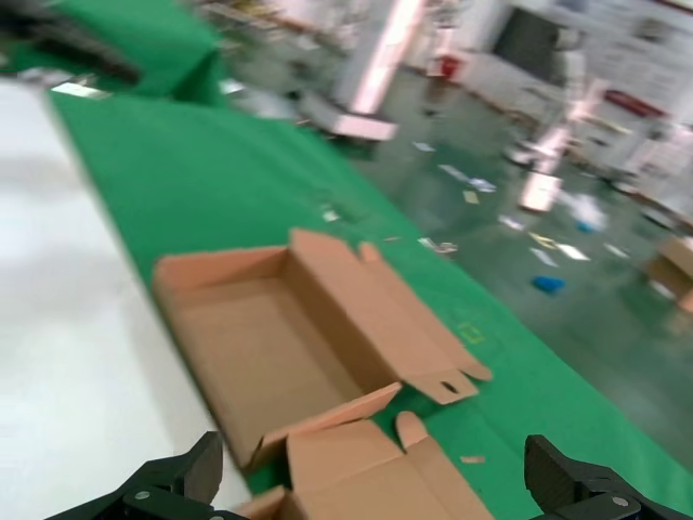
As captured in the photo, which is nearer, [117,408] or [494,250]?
[117,408]

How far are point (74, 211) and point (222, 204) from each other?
213mm

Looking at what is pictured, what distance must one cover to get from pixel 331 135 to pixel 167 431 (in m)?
3.20

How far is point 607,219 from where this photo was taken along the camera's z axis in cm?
481.8

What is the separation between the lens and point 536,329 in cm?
233.8

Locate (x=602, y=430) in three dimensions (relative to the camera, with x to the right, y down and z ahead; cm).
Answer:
(37.7, 24.9, 62.3)

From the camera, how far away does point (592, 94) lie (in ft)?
15.15

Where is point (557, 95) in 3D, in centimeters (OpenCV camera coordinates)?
(237.6, -190.6, 479.8)

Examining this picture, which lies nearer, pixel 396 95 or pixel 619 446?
pixel 619 446

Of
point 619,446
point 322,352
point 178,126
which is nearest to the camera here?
point 322,352

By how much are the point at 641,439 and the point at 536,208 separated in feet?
12.52

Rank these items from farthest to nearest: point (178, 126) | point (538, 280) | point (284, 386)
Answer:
point (538, 280) → point (178, 126) → point (284, 386)

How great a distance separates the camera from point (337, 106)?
3.22 metres

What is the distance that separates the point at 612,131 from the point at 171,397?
6.85 meters

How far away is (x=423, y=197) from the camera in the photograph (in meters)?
3.21

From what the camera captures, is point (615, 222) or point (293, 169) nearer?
point (293, 169)

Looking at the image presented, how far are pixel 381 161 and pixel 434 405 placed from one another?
311.7 centimetres

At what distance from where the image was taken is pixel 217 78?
141.3 centimetres

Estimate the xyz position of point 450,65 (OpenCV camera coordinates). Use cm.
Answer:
(173.8, -335.7, 717.7)

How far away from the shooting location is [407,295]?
0.70 metres

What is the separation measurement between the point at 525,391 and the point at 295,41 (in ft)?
20.94

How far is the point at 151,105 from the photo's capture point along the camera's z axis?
2.787 feet

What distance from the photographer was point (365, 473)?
0.39 meters
